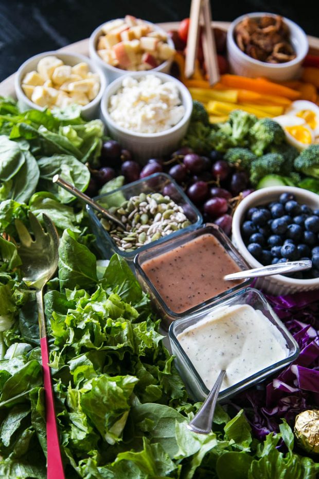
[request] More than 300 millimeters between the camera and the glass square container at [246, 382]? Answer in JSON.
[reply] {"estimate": true}
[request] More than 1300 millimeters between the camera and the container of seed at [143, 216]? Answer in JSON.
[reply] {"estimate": false}
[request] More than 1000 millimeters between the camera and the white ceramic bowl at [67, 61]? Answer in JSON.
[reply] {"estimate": false}
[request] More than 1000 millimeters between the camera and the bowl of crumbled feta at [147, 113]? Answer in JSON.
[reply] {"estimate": false}
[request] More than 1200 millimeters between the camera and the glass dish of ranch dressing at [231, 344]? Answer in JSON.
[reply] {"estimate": false}
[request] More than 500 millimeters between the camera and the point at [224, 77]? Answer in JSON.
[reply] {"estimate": true}
